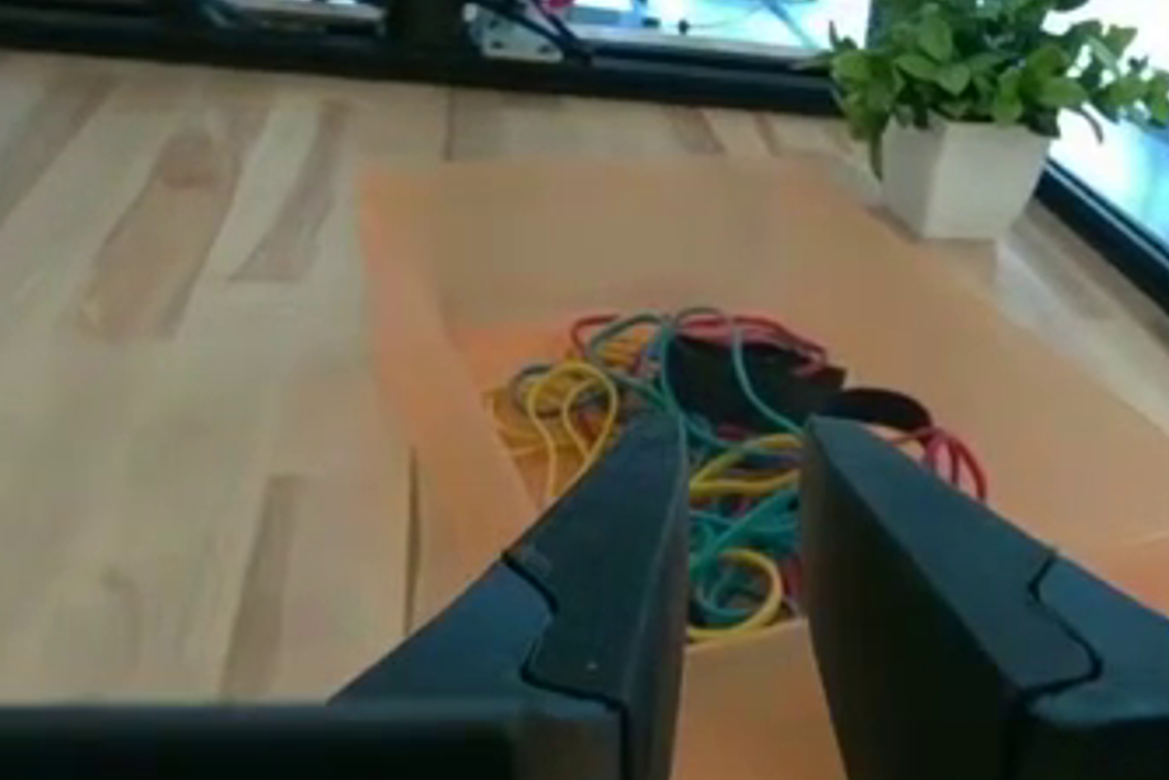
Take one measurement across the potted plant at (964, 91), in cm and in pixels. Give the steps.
Physical size ≈ 14.1 cm
Edge pixels: (853, 131), (1133, 32)
Size in pixels = √((1133 - 853)² + (131 - 32)²) = 297 px
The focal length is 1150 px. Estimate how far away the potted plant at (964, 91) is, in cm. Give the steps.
Distance from the camera = focal length · physical size / size in pixels = 1150 · 14.1 / 297 = 54.6 cm
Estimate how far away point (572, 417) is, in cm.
39.8
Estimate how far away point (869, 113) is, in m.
0.573
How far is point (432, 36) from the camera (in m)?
0.720
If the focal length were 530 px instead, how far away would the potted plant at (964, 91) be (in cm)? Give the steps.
Distance from the camera = focal length · physical size / size in pixels = 530 · 14.1 / 297 = 25.2 cm
